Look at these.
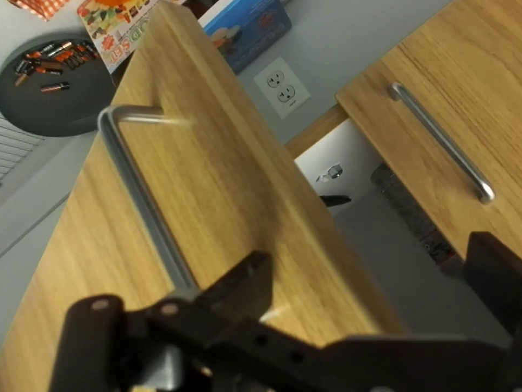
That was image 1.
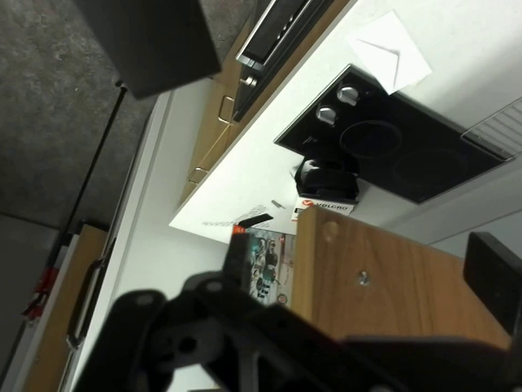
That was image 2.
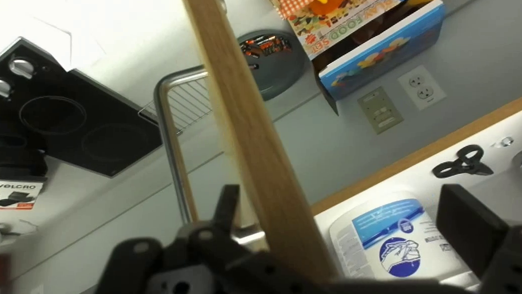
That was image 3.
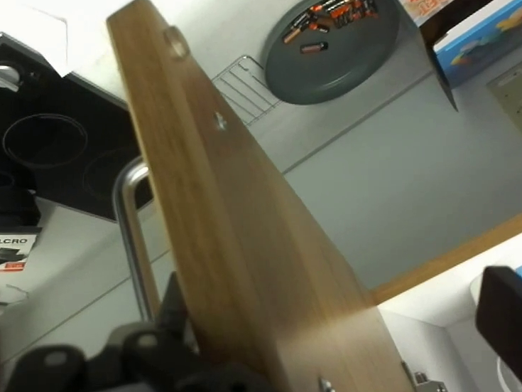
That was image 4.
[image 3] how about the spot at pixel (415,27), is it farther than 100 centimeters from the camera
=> No.
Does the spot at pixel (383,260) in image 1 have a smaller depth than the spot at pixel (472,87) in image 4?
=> Yes.
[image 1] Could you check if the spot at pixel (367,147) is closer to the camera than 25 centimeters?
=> No.
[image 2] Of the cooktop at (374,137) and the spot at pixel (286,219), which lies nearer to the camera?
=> The cooktop at (374,137).
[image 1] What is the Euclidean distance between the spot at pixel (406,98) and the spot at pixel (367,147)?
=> 16.4 centimeters.
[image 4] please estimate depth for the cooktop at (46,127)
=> 88.4 centimeters.
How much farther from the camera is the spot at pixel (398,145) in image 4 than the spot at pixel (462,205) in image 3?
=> 86.8 centimeters.
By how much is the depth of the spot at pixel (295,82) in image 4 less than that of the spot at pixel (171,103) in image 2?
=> 96.7 centimeters.
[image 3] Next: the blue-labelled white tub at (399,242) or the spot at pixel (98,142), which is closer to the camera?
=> The blue-labelled white tub at (399,242).
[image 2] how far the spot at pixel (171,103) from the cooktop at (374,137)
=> 129.0 centimeters.
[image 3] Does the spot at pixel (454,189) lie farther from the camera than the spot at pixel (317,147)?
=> No.
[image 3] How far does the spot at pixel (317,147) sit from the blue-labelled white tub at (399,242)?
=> 47.3 centimeters.
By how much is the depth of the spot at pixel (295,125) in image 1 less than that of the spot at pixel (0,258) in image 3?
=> 56.0 centimeters.
